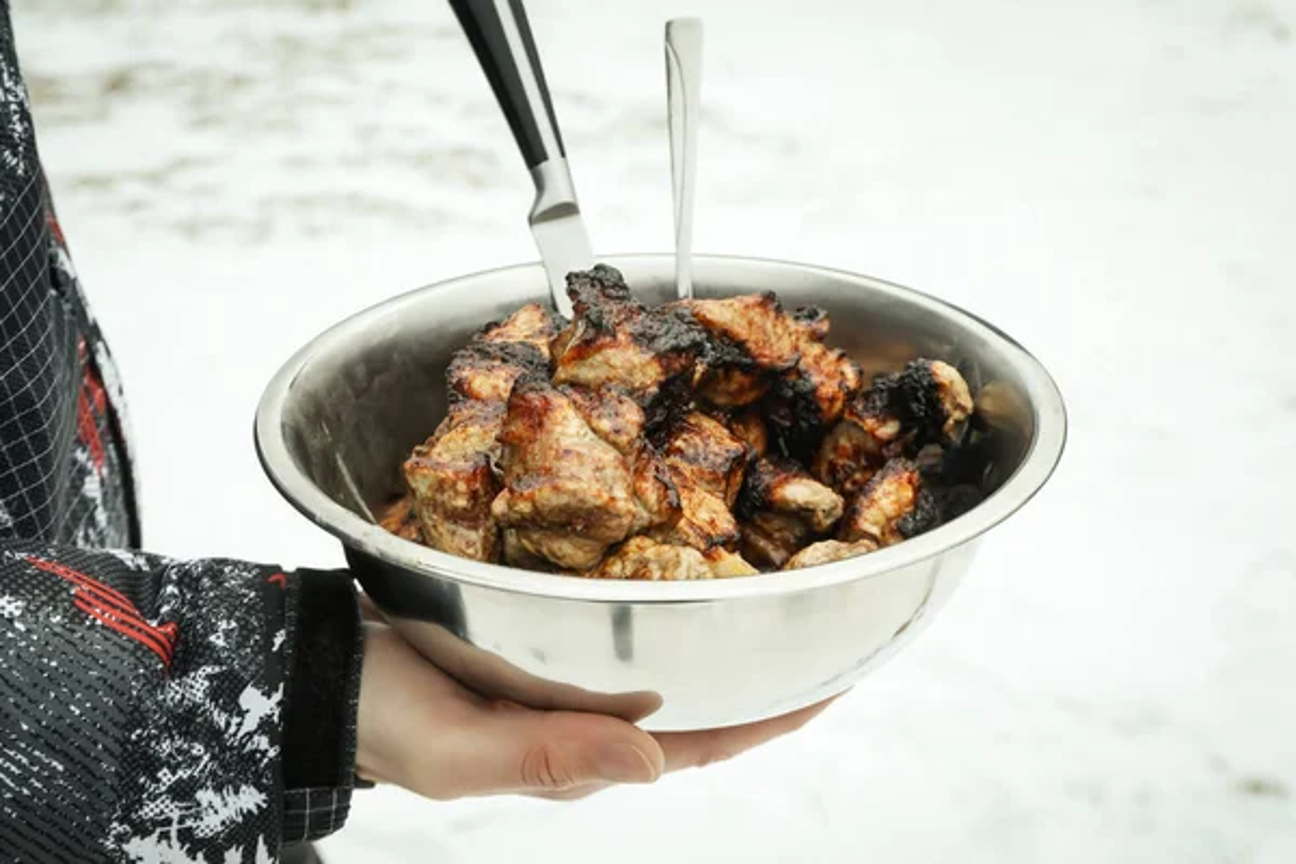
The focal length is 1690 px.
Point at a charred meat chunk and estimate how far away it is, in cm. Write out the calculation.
Pixel: (560, 478)
Edges: (519, 379), (595, 562)
Span in the image = √((595 − 519)² + (562 − 379)²) = 198 px
Real span ≈ 6.8 cm
Depth = focal length × real span / span in the image = 1690 × 6.8 / 198 = 58.0 cm
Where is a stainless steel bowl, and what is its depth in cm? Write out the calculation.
Pixel: (640, 625)
Edges: (284, 495), (1009, 515)
Span in the image = √((1009 − 284)² + (515 − 495)²) = 725 px
Real span ≈ 25.1 cm
Depth = focal length × real span / span in the image = 1690 × 25.1 / 725 = 58.5 cm
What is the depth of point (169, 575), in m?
0.592
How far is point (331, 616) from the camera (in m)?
0.609
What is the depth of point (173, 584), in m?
0.590
